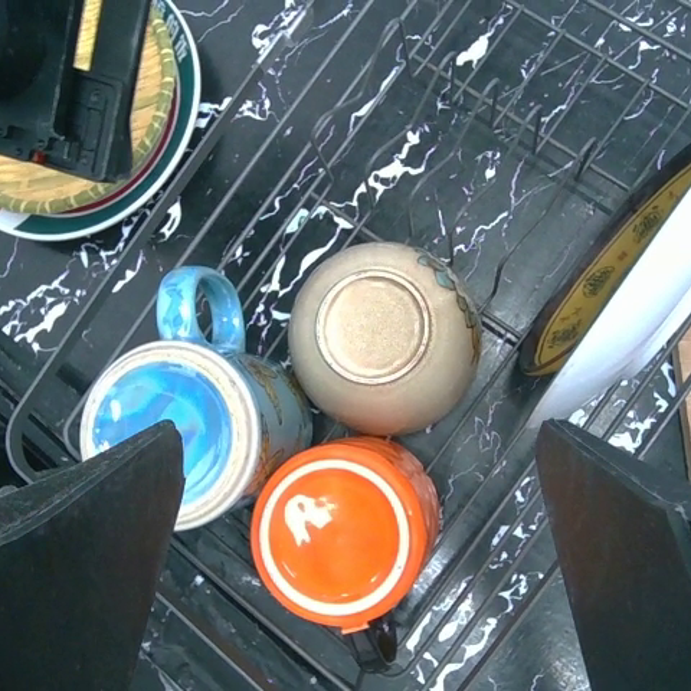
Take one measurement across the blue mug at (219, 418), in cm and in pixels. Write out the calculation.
Physical size ≈ 8.4 cm
Opposite edges: (132, 350), (279, 464)
Size in pixels = √((279 − 132)² + (464 − 350)²) = 186 px
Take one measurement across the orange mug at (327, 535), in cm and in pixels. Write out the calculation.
Physical size ≈ 8.0 cm
Opposite edges: (255, 510), (419, 569)
Size in pixels = √((419 − 255)² + (569 − 510)²) = 174 px
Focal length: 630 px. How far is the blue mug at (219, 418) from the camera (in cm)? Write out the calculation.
Distance = focal length × physical size ÷ size in pixels = 630 × 8.4 ÷ 186 = 28.5 cm
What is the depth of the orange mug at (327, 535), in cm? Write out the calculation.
Distance = focal length × physical size ÷ size in pixels = 630 × 8.0 ÷ 174 = 29.0 cm
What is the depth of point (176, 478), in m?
0.144
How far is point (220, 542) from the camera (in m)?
0.403
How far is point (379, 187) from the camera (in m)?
0.413
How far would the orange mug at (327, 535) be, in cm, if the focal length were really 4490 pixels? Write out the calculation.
Distance = focal length × physical size ÷ size in pixels = 4490 × 8.0 ÷ 174 = 206.4 cm
